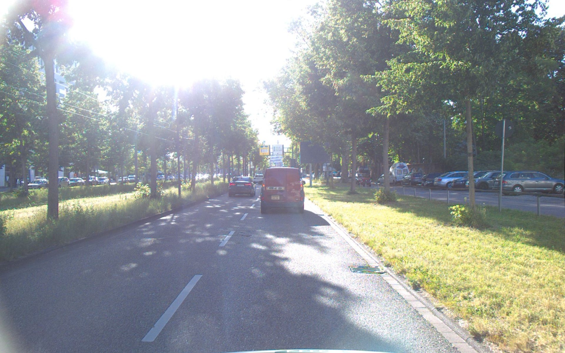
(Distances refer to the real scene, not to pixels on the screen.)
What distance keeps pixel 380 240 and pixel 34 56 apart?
9.75m

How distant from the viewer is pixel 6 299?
598cm

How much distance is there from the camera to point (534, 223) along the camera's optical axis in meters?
11.8

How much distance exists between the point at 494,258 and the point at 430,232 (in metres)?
3.54

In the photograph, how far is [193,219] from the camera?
16.7m

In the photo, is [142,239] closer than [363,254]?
No

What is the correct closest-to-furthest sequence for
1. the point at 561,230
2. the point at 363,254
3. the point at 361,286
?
the point at 361,286 → the point at 363,254 → the point at 561,230

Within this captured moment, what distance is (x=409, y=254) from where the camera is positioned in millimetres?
8360

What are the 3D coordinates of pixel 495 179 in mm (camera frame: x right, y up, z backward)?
(13537, -327, -30921)

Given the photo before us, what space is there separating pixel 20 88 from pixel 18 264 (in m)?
26.5

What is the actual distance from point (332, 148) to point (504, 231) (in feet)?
105

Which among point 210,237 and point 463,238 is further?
point 210,237

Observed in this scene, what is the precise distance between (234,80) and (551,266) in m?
24.9

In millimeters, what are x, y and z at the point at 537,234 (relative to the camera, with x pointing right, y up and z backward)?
(5425, -1251, -10298)

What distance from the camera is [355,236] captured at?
38.2 feet

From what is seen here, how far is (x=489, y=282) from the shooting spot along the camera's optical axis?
613 cm

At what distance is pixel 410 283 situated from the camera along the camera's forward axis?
22.2 ft

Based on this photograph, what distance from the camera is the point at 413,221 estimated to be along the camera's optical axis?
13558 mm

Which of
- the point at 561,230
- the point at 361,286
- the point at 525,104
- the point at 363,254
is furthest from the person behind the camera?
the point at 525,104

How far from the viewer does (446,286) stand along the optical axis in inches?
244

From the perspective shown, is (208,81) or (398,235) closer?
(398,235)

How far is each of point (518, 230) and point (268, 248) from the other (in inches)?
230

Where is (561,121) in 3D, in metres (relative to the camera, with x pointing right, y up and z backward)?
(39.48, 7.23, -68.40)
